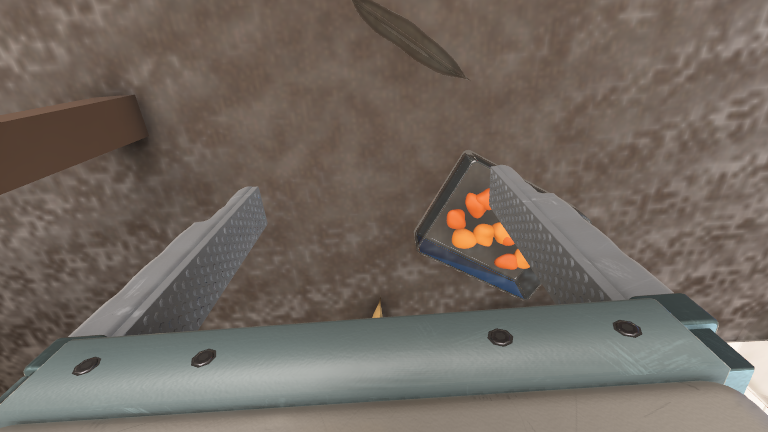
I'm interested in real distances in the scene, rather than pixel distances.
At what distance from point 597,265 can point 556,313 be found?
0.042 metres

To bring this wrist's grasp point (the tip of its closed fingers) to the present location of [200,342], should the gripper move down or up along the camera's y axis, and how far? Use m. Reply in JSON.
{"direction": "down", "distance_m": 0.038}

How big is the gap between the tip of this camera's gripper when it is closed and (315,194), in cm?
29.9

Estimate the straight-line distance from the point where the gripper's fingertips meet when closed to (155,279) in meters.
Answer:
0.117

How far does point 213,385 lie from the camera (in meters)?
0.066

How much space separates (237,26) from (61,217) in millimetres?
371

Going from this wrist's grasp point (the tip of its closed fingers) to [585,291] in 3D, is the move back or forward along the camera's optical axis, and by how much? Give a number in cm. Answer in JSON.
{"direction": "back", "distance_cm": 10.1}

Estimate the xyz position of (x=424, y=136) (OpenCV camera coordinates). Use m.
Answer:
(0.051, -0.100, 0.459)

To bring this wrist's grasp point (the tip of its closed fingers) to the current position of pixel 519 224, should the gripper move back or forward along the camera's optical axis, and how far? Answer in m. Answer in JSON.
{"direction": "back", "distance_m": 0.048}

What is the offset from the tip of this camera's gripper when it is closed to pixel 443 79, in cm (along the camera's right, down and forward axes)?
(7.5, -15.0, 22.2)

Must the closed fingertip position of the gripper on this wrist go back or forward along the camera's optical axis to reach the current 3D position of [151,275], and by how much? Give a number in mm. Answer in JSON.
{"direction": "back", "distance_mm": 84}

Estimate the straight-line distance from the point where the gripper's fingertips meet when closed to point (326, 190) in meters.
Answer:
0.293

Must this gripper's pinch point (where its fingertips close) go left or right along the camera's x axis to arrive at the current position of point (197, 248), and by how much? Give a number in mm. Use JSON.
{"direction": "left", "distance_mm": 67}

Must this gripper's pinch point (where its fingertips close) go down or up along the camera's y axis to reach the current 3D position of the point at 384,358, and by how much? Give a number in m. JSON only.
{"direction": "down", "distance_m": 0.038}

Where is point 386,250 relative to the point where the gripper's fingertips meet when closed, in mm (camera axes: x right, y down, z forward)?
(9, 62, 323)

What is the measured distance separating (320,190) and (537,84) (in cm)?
29.9

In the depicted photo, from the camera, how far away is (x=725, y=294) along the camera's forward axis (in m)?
0.563

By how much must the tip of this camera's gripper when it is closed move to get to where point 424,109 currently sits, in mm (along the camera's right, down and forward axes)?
(54, -119, 237)

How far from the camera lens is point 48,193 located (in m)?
0.493

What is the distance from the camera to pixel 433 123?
45.2 centimetres
